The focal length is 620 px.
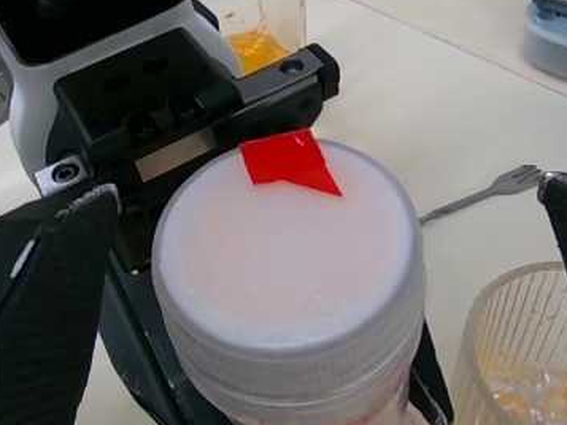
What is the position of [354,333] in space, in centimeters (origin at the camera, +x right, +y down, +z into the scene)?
(0.9, 1.5, 8.2)

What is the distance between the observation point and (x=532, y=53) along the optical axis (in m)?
0.424

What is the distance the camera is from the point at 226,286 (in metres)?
0.088

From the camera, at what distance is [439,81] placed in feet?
1.399

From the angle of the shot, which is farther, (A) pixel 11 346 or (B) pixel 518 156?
(B) pixel 518 156

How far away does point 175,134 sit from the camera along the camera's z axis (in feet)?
0.425

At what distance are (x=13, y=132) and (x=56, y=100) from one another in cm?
1.9

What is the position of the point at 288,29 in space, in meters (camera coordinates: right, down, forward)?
(0.003, -0.100, 0.332)

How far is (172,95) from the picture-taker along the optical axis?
5.29 inches

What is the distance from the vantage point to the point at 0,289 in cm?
6.5

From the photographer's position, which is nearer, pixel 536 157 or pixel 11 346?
pixel 11 346

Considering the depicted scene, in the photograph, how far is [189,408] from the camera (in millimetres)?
112

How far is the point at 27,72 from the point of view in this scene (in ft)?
0.433

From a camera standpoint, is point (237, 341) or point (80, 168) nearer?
point (237, 341)

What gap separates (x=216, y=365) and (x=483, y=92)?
1.225ft

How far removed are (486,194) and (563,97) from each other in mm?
111

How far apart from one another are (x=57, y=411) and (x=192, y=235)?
0.101ft
